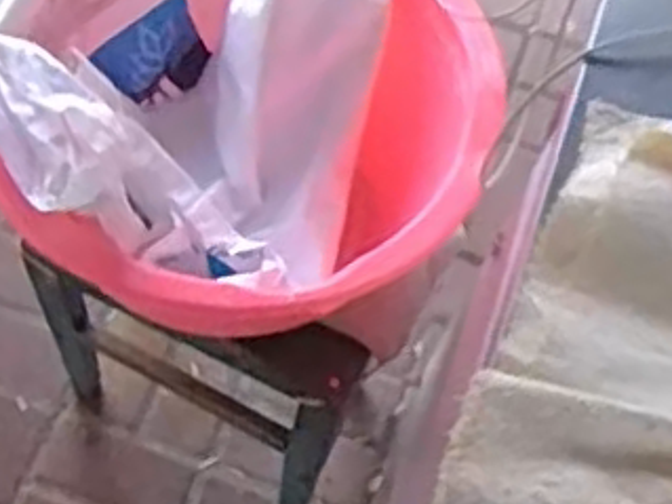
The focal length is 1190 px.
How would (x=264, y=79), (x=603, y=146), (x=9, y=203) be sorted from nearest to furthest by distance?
(x=603, y=146), (x=9, y=203), (x=264, y=79)

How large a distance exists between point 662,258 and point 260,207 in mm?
527

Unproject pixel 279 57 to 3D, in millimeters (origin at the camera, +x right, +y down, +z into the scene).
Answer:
(-49, -165, 1013)

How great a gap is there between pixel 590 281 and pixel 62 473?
39.45 inches

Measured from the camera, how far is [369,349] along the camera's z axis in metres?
1.072

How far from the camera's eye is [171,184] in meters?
0.919

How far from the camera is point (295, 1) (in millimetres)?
985

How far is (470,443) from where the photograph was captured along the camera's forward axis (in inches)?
21.90

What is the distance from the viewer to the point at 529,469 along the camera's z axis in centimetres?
55.1

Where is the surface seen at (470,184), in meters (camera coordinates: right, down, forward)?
(0.104, -0.053, 0.937)

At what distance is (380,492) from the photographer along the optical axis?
4.722ft

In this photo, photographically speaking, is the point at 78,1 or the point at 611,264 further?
the point at 78,1

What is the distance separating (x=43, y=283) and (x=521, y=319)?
0.687 meters

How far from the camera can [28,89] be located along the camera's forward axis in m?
0.864

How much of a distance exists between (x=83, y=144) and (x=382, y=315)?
34.0cm

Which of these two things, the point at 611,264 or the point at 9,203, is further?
the point at 9,203

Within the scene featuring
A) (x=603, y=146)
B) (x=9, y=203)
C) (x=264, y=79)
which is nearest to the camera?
(x=603, y=146)

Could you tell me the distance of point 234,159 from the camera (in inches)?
40.83

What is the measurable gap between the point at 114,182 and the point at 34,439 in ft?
2.450

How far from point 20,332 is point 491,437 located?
1078 mm

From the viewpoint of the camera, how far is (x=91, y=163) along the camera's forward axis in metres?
0.810

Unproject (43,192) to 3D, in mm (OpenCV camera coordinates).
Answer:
(-207, -42, 834)

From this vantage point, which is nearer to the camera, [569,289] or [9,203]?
[569,289]
